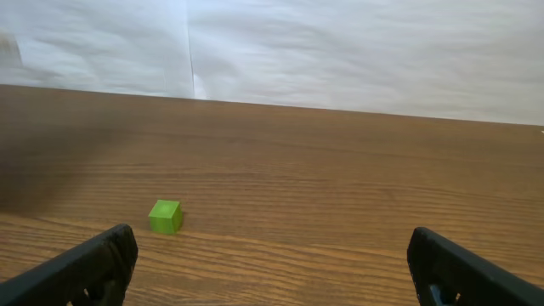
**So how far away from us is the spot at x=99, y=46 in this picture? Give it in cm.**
60.6

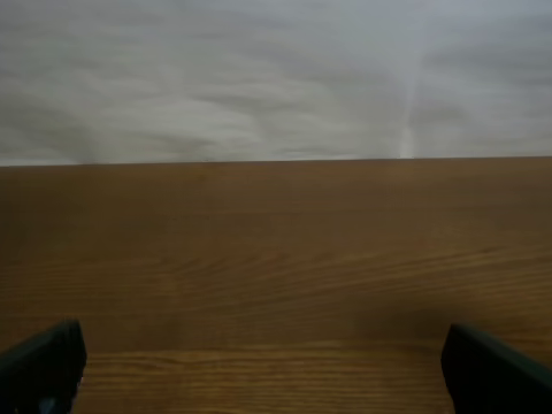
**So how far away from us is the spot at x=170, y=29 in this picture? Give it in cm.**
53.5

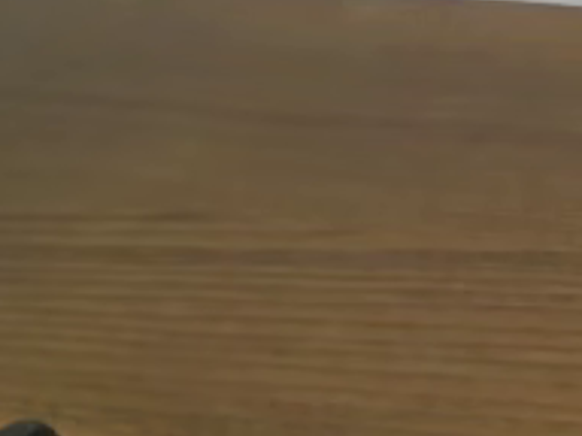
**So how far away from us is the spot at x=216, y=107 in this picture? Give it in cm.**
54.7

